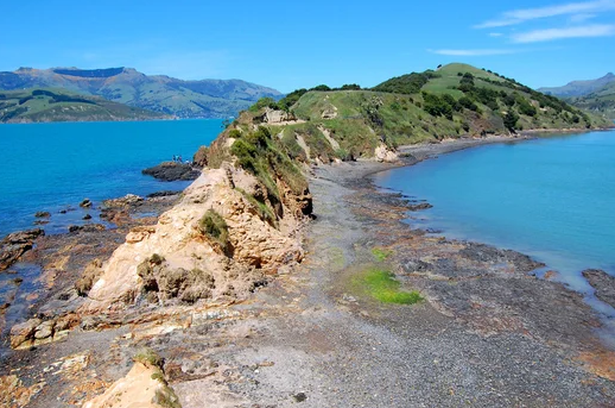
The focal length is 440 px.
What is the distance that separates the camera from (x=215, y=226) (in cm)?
2636

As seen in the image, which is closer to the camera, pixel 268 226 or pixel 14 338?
pixel 14 338

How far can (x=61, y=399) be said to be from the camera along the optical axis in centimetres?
1599

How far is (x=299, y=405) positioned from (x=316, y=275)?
41.2 feet

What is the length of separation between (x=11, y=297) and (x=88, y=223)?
18759mm

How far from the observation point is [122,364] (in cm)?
1808

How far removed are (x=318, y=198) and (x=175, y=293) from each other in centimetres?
3068

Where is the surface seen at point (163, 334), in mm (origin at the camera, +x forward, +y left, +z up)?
(20387, 6639, -6017)

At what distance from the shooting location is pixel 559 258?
33.2 metres

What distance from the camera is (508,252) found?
111 feet

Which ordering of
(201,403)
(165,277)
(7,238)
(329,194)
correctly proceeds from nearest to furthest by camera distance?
(201,403)
(165,277)
(7,238)
(329,194)

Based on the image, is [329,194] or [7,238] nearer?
[7,238]

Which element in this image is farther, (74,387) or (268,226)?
(268,226)

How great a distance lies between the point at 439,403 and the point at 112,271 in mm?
17195

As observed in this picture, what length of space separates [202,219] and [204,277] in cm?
376

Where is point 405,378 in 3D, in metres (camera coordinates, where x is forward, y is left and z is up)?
(17.52, -3.89, -6.93)

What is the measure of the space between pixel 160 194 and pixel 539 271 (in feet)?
148

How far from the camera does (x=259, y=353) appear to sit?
1902cm

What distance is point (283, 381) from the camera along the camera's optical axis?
17.2m

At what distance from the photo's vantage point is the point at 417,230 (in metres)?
39.7

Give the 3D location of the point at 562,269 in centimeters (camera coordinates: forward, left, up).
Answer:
(3086, -1784, -458)

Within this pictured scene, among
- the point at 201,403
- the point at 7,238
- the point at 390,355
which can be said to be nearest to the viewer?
the point at 201,403

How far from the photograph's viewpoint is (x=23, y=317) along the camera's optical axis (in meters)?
23.5
